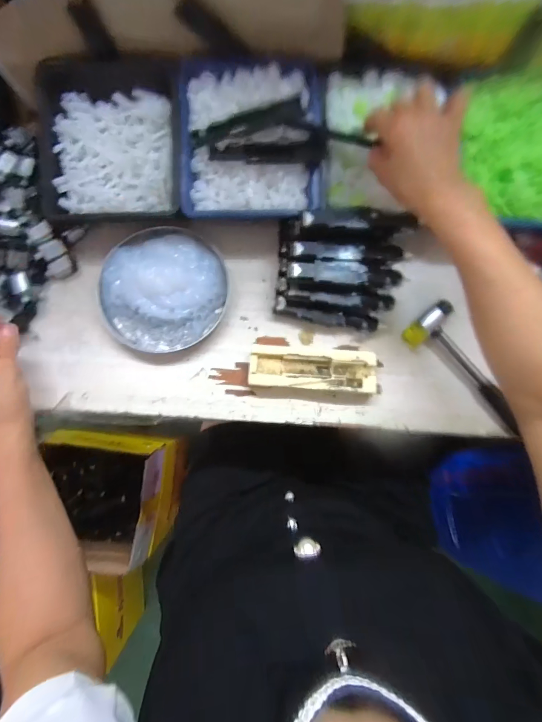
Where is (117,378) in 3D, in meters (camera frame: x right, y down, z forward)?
(-0.172, 0.020, 0.389)

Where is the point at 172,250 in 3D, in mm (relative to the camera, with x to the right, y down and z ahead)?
(-112, -125, 395)

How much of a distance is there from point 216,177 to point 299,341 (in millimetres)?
202

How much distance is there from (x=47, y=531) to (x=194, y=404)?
0.175m

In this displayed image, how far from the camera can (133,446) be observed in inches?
26.98

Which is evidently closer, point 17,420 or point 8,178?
point 17,420

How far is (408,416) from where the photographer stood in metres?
0.400

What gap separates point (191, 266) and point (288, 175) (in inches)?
5.73

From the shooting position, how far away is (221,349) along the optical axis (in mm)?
403

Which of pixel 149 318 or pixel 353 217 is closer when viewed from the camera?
pixel 353 217

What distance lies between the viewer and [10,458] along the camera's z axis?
0.307 m

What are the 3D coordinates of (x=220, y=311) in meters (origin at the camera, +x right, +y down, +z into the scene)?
(-0.059, -0.059, 0.408)

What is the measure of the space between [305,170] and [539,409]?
316mm

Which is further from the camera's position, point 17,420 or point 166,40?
point 166,40

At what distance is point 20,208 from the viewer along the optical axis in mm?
381

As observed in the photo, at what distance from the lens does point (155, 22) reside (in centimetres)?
34.6

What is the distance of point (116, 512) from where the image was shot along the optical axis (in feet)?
2.634

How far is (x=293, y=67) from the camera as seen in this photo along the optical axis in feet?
1.202

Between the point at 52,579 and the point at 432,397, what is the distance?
422 mm

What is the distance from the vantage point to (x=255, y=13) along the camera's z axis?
34.1 cm

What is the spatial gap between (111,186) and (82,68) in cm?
12.0
